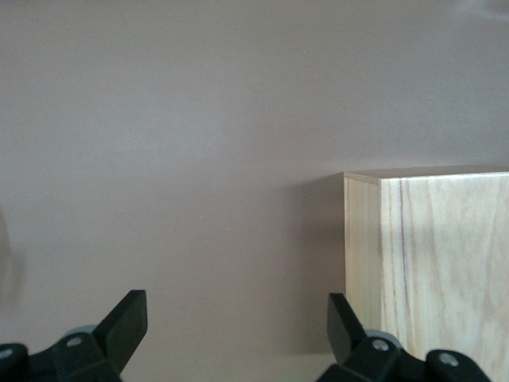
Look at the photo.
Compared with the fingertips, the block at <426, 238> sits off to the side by 25.7 cm right.
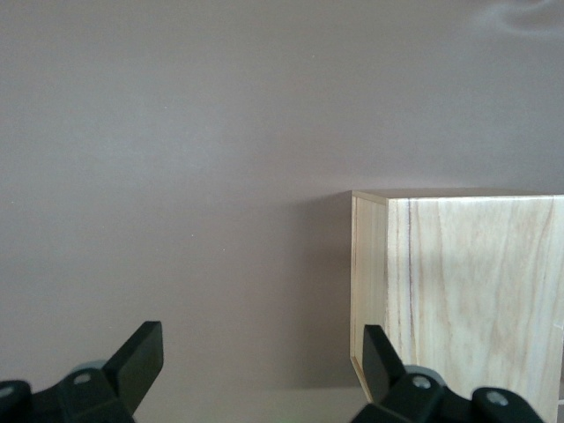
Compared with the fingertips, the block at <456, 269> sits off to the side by 24.5 cm right.
